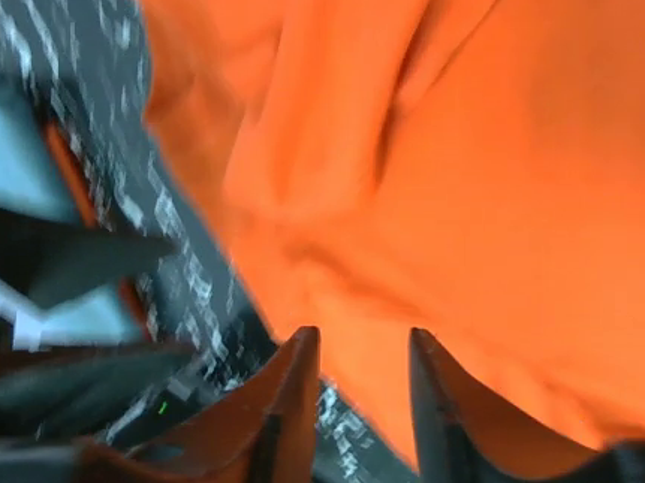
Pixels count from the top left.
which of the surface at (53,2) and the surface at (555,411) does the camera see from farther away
surface at (53,2)
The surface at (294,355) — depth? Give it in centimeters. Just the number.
11.8
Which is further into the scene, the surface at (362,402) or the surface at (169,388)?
surface at (169,388)
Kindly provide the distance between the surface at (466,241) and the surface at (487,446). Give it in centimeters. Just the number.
14.6
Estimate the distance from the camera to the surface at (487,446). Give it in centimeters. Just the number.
7.2
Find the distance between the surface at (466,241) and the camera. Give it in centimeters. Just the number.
21.2
